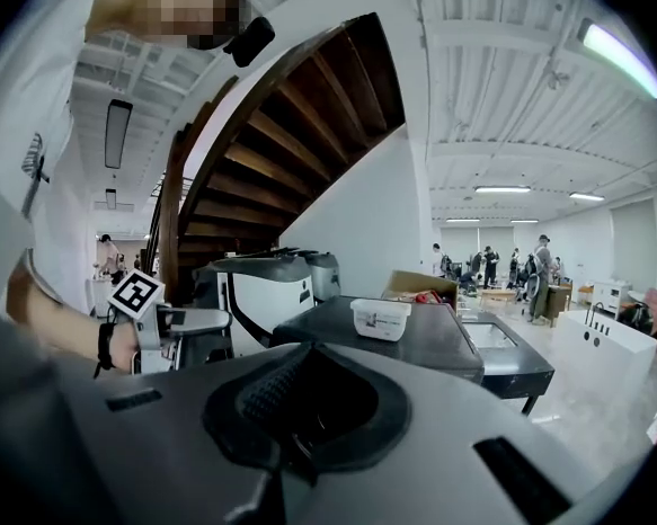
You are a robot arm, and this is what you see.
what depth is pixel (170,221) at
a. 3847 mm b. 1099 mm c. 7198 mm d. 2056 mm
b

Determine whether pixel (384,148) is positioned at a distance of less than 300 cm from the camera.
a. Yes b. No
a

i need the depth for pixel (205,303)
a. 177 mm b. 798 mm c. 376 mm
b

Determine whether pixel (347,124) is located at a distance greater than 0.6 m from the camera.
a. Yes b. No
a

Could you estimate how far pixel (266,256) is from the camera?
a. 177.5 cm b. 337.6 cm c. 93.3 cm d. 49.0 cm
c

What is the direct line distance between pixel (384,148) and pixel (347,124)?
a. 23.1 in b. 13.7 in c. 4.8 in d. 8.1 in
a

